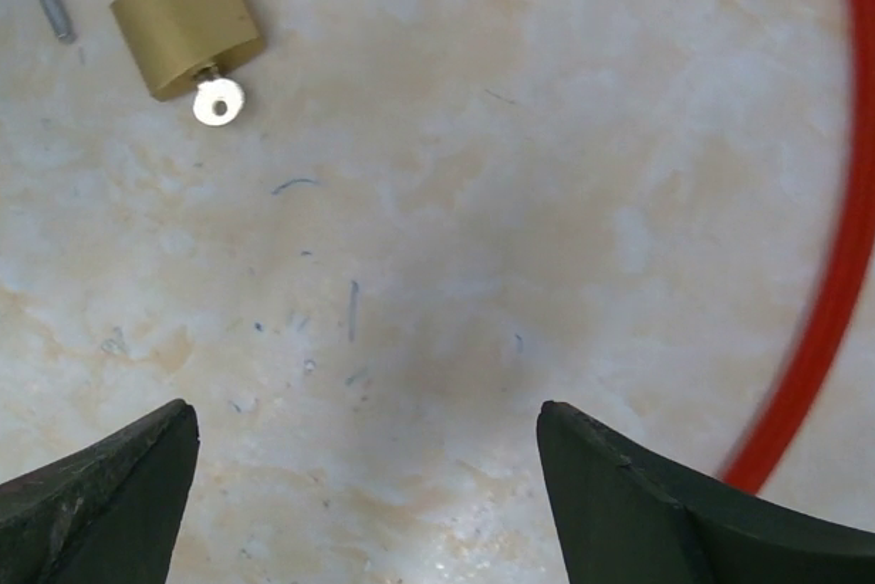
> Is the brass padlock sitting left or right of the fingertips?
left
> Is the thin metal key stub sitting left or right of the fingertips?
left
> How much further along its pointing direction must the tool tip go to reach the level of the thin metal key stub, in inches?
approximately 6 in
